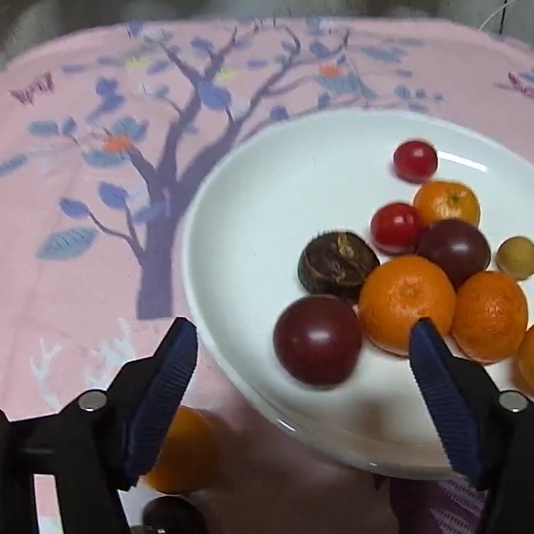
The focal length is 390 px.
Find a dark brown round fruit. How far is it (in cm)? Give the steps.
Pixel: (319, 335)
Opposite edges: (273, 341), (361, 341)
Size in pixels = 361 − 273 = 88 px
True size ≈ 3.6 cm
Depth = focal length × true size / size in pixels = 390 × 3.6 / 88 = 16.0 cm
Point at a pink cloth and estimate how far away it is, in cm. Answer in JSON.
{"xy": [16, 269], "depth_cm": 20.3}
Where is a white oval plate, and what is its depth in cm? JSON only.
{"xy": [301, 179], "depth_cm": 26.2}
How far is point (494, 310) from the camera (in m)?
0.158
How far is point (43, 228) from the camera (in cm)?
22.9
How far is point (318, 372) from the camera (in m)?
0.150
